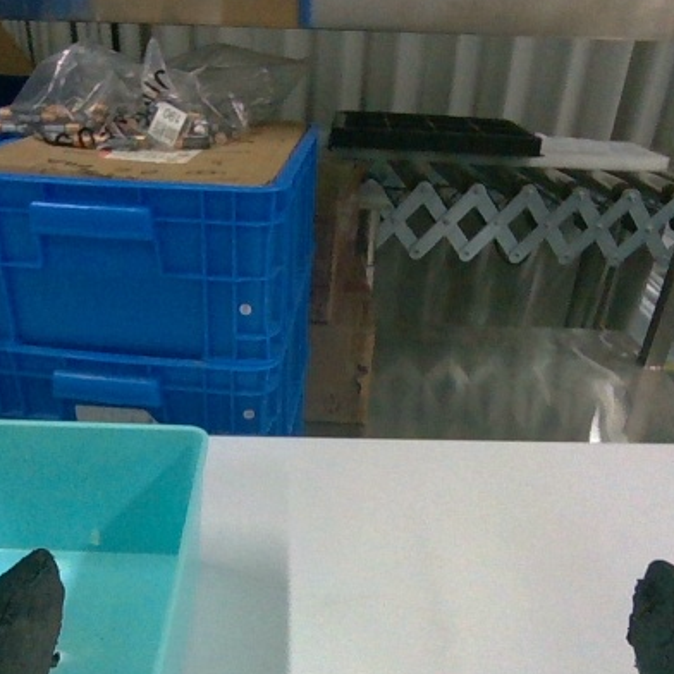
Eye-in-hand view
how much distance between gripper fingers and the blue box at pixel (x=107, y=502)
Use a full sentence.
The distance separating the blue box at pixel (x=107, y=502) from the fingertips is 36.9 cm.
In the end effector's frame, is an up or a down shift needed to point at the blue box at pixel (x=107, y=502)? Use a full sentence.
For pointing at the blue box at pixel (x=107, y=502), the required vertical shift in gripper coordinates is down.
